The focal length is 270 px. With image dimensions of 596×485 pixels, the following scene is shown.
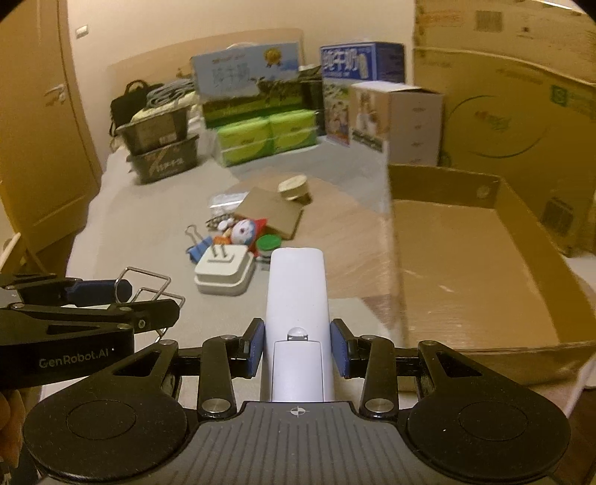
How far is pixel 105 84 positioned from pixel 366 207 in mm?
1715

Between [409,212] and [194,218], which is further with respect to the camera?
[194,218]

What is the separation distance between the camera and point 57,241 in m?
1.437

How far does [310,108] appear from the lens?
72.4cm

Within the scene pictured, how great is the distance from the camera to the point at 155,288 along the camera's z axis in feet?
1.075

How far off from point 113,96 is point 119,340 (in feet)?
5.868

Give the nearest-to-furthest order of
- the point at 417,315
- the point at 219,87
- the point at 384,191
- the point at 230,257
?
1. the point at 417,315
2. the point at 230,257
3. the point at 384,191
4. the point at 219,87

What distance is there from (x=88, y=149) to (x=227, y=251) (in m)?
1.710

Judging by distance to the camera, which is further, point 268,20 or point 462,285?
point 268,20

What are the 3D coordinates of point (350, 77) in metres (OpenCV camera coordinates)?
(0.122, -0.416, 0.534)

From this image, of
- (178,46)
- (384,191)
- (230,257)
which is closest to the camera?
(230,257)

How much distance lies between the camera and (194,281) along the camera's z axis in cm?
33.3

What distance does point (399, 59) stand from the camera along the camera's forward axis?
45.5 centimetres

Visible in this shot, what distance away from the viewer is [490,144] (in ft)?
1.178

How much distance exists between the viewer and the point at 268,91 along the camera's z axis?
0.617m

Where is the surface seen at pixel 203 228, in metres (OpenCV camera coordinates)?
(-0.150, -0.047, 0.426)

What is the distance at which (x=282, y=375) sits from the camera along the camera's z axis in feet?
0.375

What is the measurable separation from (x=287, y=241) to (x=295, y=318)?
24.5cm

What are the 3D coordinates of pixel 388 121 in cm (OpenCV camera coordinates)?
(14.8, -22.3, 39.7)

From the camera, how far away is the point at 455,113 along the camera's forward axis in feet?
1.295

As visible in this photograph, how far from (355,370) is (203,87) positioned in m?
0.681

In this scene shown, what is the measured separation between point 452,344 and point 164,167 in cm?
70.1
